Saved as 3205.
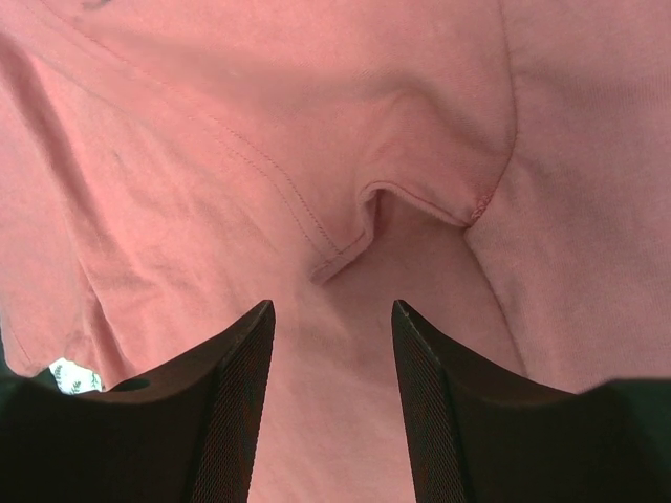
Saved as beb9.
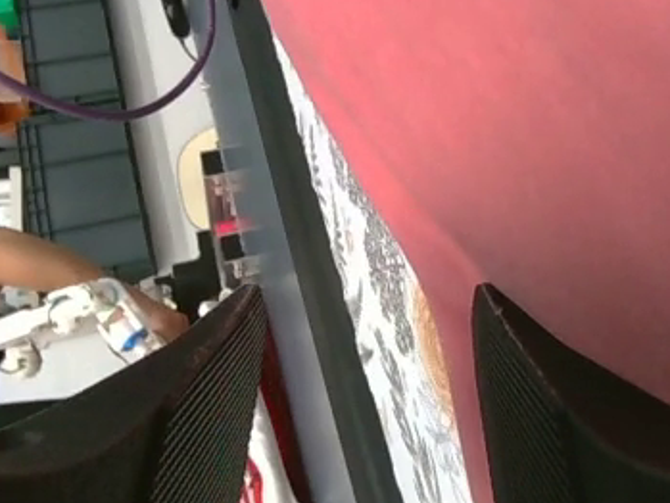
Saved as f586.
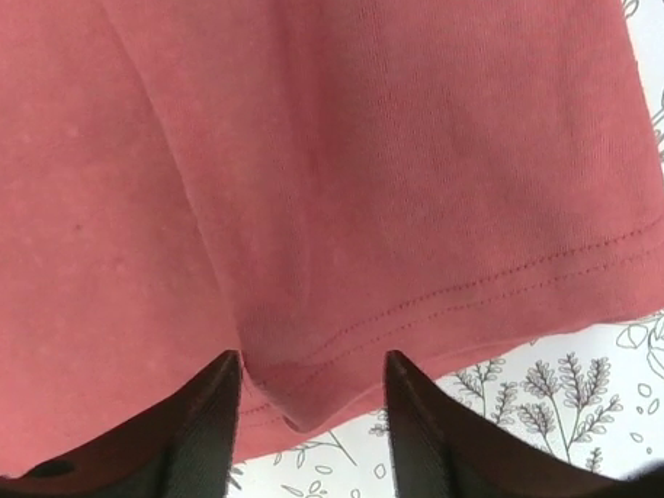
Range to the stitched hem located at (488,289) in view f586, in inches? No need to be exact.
6 inches.
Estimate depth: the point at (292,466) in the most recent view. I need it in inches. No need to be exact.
8 inches.
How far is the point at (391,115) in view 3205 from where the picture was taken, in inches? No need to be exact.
6 inches.
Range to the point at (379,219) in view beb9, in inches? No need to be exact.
9 inches.
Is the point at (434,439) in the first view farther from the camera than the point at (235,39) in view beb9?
No.
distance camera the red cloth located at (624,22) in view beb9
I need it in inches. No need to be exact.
4 inches.
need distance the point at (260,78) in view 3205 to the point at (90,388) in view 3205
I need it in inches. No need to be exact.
9 inches.
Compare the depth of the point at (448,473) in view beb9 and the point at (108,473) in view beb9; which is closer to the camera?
The point at (108,473) in view beb9.
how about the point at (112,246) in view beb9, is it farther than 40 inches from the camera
Yes.
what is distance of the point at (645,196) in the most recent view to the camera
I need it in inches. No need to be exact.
6 inches.
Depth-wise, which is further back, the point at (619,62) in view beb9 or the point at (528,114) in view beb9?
The point at (528,114) in view beb9.
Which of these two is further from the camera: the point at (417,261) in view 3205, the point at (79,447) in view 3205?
The point at (417,261) in view 3205.
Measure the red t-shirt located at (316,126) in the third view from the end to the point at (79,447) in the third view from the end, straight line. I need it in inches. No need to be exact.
5 inches.
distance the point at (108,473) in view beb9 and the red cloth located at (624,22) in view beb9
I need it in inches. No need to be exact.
3 inches.
